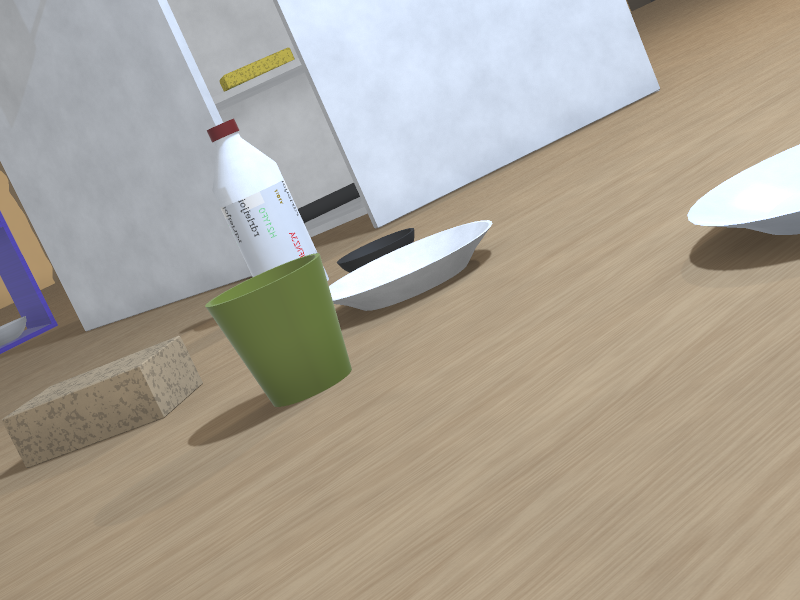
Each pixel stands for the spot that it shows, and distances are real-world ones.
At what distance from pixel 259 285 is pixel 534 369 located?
25.7cm

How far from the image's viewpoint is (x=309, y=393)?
71.8cm

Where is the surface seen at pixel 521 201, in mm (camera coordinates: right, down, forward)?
(118, -96, 1135)

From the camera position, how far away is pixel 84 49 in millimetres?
1521

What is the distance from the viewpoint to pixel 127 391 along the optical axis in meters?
0.857

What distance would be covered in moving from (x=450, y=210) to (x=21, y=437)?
1.889ft

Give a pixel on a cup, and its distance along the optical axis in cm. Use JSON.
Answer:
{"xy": [285, 330], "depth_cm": 70.4}

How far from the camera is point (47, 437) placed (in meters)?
0.885

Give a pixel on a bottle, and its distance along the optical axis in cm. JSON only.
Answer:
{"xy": [256, 203], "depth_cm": 114.2}

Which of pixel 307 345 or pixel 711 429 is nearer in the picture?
pixel 711 429

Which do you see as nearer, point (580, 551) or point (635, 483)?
point (580, 551)

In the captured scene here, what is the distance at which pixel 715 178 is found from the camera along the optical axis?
0.834 metres

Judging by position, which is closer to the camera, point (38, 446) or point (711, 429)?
point (711, 429)

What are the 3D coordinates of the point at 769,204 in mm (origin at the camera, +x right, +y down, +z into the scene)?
(210, -54, 664)

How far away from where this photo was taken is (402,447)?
54.1 centimetres

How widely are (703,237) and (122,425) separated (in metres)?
0.444

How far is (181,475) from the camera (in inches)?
26.37

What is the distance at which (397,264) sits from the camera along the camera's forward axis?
99.6 centimetres

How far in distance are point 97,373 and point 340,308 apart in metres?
0.208
